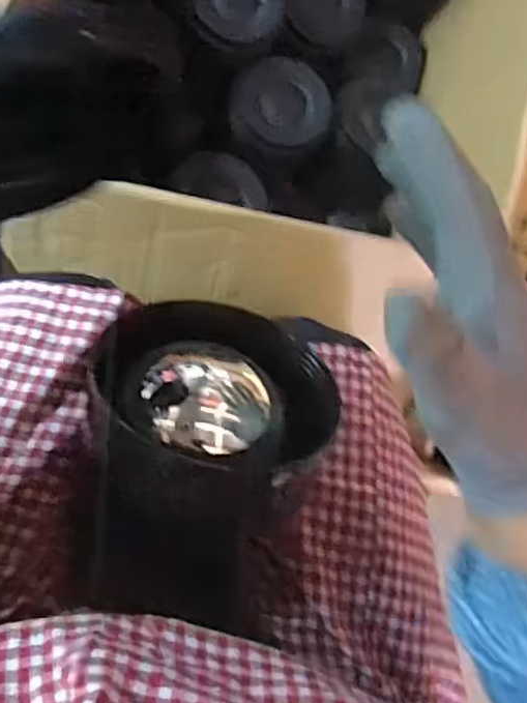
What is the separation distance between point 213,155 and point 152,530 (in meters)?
0.504

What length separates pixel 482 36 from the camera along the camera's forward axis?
2.558ft

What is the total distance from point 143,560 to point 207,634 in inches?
4.09

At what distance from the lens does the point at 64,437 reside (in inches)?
15.32

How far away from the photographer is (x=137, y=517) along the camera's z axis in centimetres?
41.0

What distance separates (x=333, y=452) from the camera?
44.1cm

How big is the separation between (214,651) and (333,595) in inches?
4.92

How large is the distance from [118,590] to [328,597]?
0.402ft

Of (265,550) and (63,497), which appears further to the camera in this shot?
(265,550)

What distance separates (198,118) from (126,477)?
1.643 ft

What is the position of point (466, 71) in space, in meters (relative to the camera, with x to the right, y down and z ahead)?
(0.225, -0.322, 0.804)

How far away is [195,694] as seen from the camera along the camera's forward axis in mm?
271

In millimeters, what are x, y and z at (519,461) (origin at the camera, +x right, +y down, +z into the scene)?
(99, 43, 296)

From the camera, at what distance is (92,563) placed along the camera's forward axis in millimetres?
400

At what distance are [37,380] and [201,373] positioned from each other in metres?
0.096

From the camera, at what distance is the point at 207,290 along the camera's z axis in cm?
60.4

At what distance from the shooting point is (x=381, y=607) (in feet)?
1.421

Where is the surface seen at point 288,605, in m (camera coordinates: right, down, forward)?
(0.011, 0.150, 0.425)

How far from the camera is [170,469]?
41.7 cm
